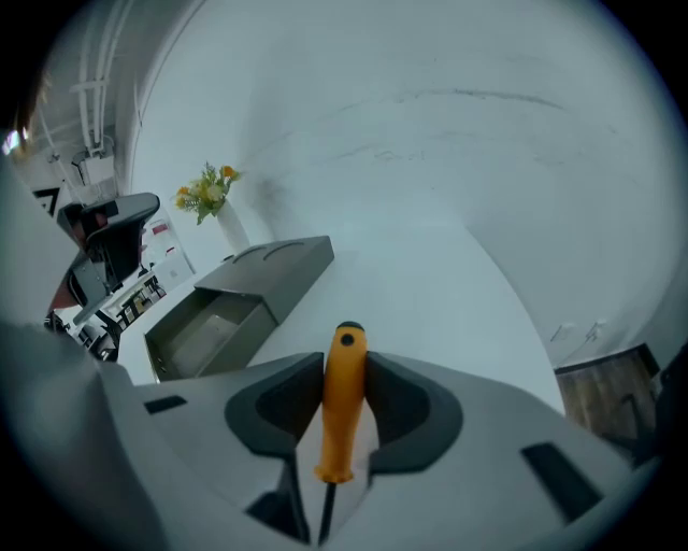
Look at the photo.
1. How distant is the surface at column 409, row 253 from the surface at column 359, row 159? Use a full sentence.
The estimated distance from the surface at column 409, row 253 to the surface at column 359, row 159 is 25.0 centimeters.
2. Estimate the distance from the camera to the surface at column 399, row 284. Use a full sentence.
The camera is separated from the surface at column 399, row 284 by 23.1 centimeters.
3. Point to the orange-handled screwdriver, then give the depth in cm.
column 345, row 392, 9.0 centimeters
